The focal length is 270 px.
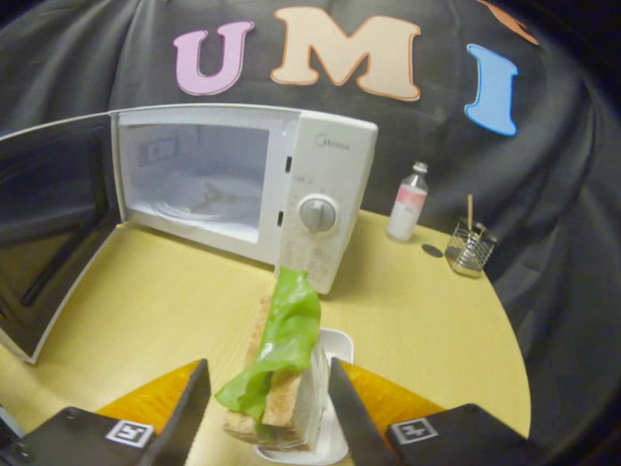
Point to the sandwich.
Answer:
[278, 365]

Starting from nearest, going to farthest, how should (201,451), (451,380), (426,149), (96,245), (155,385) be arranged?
(155,385)
(201,451)
(451,380)
(96,245)
(426,149)

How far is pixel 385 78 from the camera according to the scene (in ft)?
1.676

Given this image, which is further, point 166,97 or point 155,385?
point 166,97

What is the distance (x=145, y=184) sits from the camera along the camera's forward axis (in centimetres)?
40.6

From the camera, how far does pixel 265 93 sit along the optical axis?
597 mm

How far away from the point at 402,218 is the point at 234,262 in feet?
1.214

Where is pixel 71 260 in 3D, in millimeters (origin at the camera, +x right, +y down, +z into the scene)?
(-341, 34, 255)

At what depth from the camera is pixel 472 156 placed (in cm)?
54.3

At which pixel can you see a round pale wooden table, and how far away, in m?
(153, 308), 0.268 m

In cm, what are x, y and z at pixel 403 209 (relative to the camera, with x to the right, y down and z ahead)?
(20.2, -6.0, 54.2)

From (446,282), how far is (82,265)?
0.639 meters

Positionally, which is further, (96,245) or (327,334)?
(96,245)

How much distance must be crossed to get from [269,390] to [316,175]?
0.231 metres

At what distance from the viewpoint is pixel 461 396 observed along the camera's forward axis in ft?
0.722

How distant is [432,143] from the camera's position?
563mm

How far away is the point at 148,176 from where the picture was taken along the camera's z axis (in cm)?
40.8

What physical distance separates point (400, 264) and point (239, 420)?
45.5 cm

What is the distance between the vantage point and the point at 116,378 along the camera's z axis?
16.7 cm
